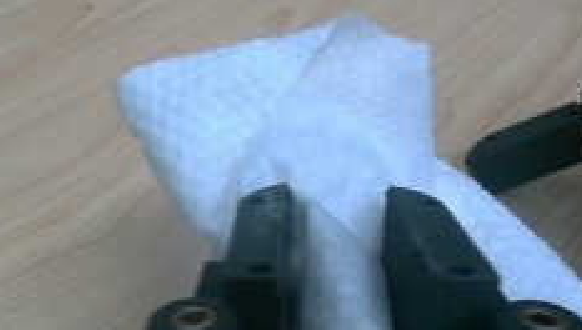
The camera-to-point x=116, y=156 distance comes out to 0.198 m.
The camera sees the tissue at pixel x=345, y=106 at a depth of 0.113 m.
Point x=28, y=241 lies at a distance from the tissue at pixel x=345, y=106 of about 0.118 m.
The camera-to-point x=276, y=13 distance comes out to 0.266 m.
